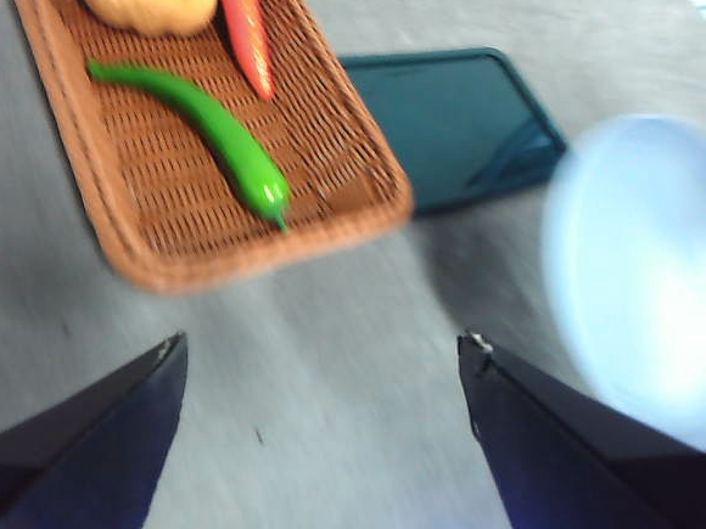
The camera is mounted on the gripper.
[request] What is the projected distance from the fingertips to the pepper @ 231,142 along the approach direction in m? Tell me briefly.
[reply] About 0.244 m.
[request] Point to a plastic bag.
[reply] I can't see the plastic bag here.
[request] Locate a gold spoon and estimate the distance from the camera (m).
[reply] I'd need a view that shows the gold spoon, and this one doesn't.
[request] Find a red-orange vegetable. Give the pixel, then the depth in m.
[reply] 240,20, 0.403 m
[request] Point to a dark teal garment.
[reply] This photo doesn't show any dark teal garment.
